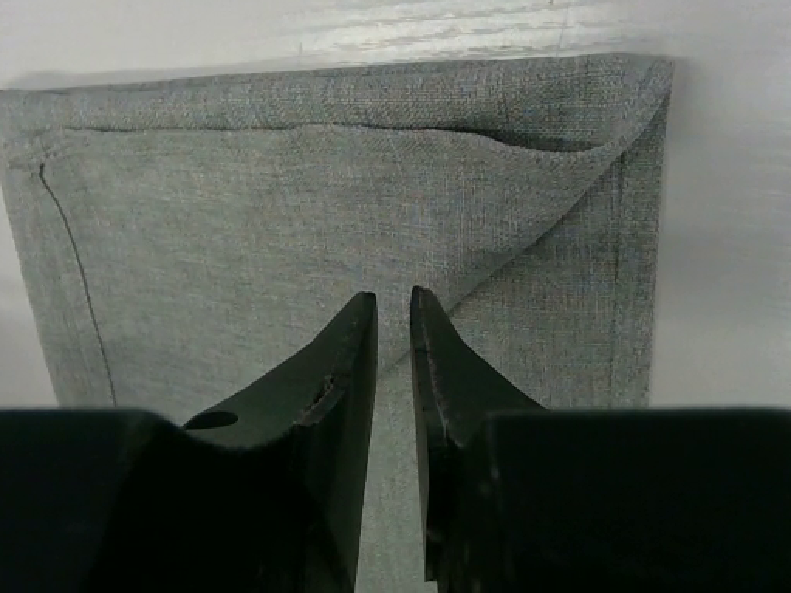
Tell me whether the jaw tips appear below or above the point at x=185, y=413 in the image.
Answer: above
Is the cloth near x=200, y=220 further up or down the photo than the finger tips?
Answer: up
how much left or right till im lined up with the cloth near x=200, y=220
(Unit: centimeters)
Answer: left 7.2 cm
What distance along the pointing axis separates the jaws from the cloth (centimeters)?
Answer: 6.3 cm
